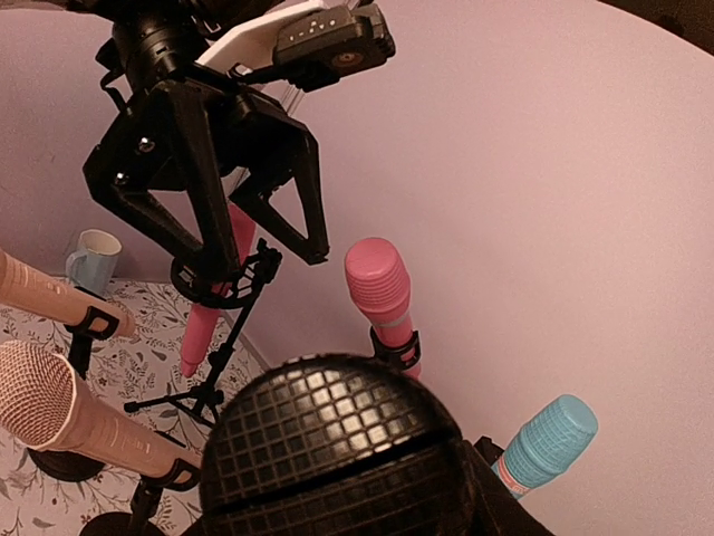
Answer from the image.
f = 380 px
Does a tool sliding straight from the blue microphone located at column 559, row 434 to the pale blue cup move toward the image's left edge?
Answer:
Yes
Between the blue microphone located at column 559, row 434 and the pale blue cup, which would max() with key set to pixel x return, the pale blue cup or the blue microphone located at column 559, row 434?
Answer:
The blue microphone
Does `assert z(the blue microphone located at column 559, row 434) <= z(the pale blue cup)` pass, with z the distance along the camera's optical axis?
Answer:
Yes
